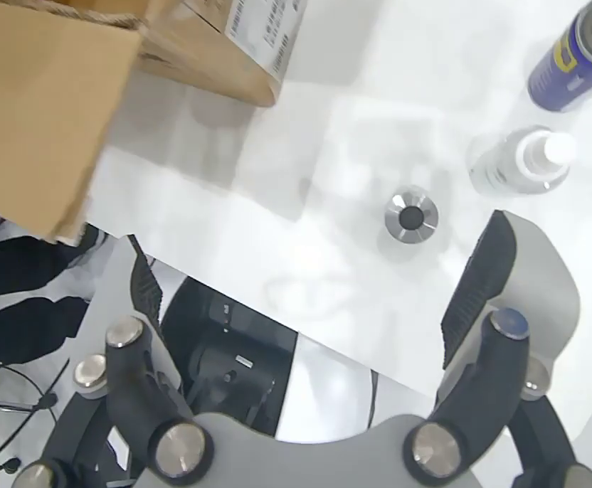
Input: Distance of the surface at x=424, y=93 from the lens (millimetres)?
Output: 269 mm.
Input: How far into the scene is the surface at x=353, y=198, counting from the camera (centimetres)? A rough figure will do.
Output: Somewhere near 30 cm.
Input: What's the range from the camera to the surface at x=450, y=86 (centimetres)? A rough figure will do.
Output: Somewhere near 26 cm.
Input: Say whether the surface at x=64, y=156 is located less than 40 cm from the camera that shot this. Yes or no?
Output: Yes
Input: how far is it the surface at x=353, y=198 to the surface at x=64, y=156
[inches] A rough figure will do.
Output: They're about 8 in apart.
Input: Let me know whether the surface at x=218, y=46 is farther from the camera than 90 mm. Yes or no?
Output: Yes
